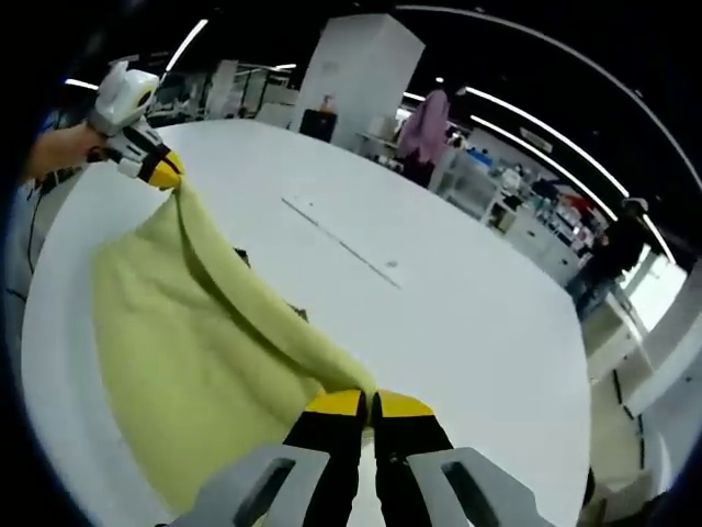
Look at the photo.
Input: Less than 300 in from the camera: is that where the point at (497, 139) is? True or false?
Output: true
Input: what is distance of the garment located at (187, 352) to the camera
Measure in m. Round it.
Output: 0.14 m
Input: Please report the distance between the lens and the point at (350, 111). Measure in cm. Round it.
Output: 226 cm
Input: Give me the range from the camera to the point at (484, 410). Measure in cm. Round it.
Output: 20 cm
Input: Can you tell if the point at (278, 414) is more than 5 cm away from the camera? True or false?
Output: true
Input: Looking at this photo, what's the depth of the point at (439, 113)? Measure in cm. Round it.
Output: 129 cm
